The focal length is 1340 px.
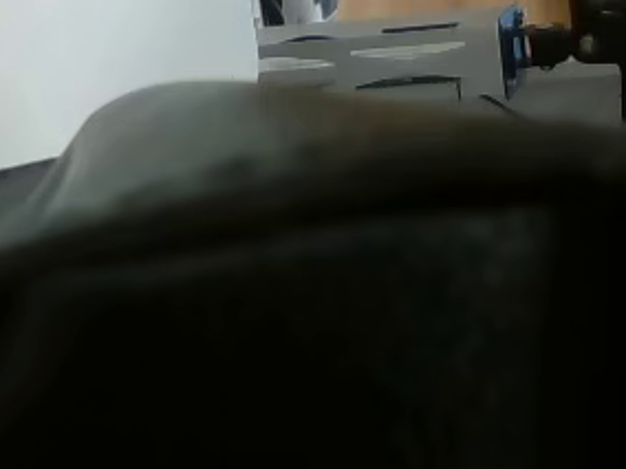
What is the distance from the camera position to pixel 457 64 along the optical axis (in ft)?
3.645

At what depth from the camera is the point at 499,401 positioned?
2.83 inches

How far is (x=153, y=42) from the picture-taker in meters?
0.674

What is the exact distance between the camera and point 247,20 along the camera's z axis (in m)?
0.787
